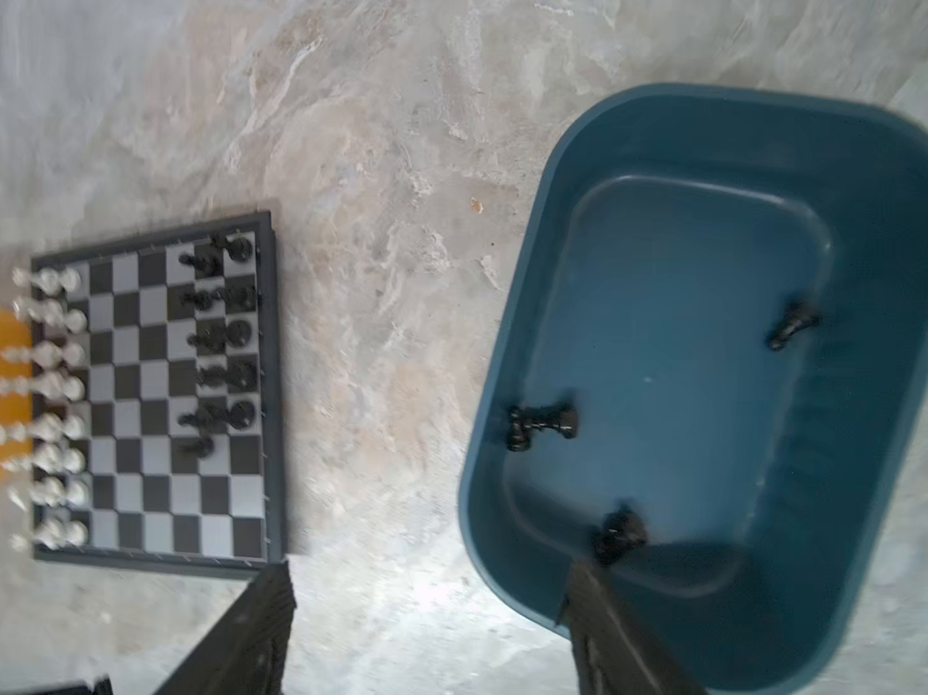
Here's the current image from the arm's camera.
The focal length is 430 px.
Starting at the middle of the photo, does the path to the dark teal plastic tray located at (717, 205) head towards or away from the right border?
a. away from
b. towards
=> b
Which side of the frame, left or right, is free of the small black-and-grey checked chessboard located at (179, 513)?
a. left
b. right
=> b
